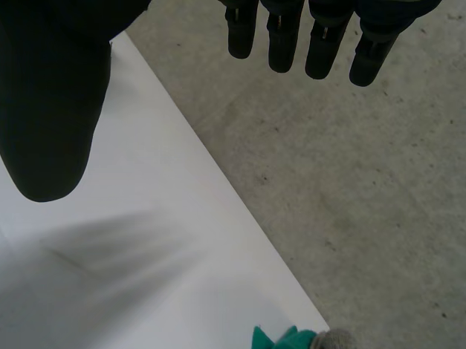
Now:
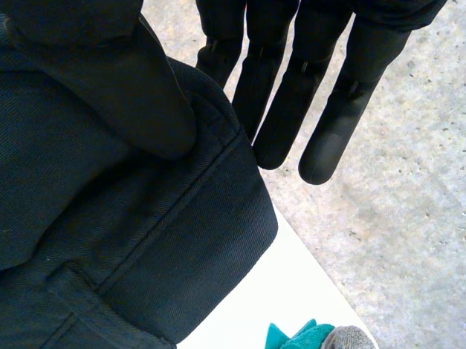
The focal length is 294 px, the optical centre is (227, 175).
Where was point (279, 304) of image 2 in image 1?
[261, 309]
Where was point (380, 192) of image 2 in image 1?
[355, 203]
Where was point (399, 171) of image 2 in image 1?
[373, 182]
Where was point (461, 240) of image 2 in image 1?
[428, 250]
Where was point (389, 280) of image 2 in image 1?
[362, 291]
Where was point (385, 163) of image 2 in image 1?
[360, 175]
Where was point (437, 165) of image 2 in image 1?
[407, 178]
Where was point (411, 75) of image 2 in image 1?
[385, 93]
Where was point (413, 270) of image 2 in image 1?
[385, 281]
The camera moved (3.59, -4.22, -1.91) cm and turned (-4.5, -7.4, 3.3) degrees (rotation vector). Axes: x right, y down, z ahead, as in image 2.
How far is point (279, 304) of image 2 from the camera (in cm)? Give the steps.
Same point in image 1: (261, 309)
Lens distortion: small
With the camera's turn undone = (261, 309) rotated by (4.5, 7.4, -3.3) degrees = (306, 282)
Disparity in x = 306 - 279 = 27 px
Pixels from centre = 306 - 227 = 79 px
Depth = (focal length * move right - pixels from centre * move ahead) / disparity = (294 * 3.59 - 79 * (-1.91)) / 27 = (1055.46 - (-150.89)) / 27 = 1206.35 / 27 = 44.7 cm
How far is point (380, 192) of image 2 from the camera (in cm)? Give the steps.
Same point in image 1: (355, 203)
Lens distortion: small
With the camera's turn undone = (355, 203) rotated by (4.5, 7.4, -3.3) degrees = (403, 172)
Disparity in x = 403 - 380 = 23 px
Pixels from centre = 403 - 227 = 176 px
Depth = (focal length * move right - pixels from centre * move ahead) / disparity = (294 * 3.59 - 176 * (-1.91)) / 23 = (1055.46 - (-336.16)) / 23 = 1391.62 / 23 = 60.5 cm
